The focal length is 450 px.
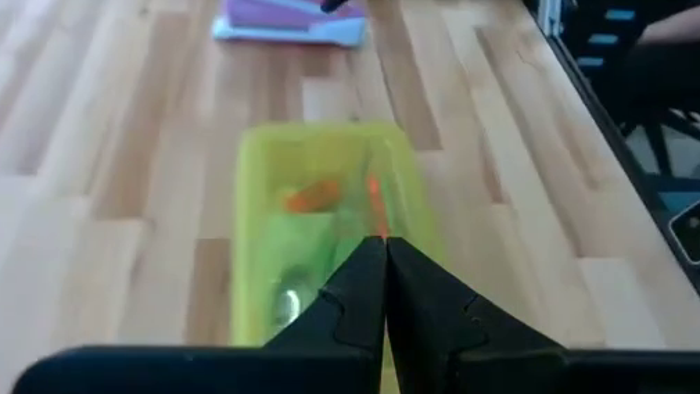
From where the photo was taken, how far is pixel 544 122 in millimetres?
469

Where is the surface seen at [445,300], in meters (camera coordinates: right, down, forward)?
(0.015, 0.017, 0.073)

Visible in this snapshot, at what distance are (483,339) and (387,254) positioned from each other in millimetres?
36

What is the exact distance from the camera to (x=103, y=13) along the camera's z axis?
0.500 meters

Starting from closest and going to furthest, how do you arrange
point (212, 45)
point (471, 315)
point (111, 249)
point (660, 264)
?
point (471, 315) → point (111, 249) → point (660, 264) → point (212, 45)

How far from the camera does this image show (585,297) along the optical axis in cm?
35.4

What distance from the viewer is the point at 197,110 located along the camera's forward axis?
1.405 feet

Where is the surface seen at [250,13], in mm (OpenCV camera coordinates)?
(-106, -196, 472)

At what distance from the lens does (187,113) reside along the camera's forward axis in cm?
42.4

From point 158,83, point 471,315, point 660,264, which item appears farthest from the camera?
point 158,83

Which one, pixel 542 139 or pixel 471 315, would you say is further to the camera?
pixel 542 139

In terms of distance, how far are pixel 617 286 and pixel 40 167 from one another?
1.592ft

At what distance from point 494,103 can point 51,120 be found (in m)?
0.433

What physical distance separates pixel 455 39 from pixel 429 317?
0.530m

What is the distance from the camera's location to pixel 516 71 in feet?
1.694

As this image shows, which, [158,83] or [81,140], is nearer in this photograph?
[81,140]

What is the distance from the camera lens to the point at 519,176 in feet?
1.383

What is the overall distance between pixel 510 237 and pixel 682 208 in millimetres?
169

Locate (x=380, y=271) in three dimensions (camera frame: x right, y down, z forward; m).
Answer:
(0.006, 0.014, 0.085)

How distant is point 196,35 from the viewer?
0.495 metres

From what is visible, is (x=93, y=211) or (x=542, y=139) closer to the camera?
(x=93, y=211)

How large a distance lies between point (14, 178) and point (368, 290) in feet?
1.312

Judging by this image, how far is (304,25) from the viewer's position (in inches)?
19.02
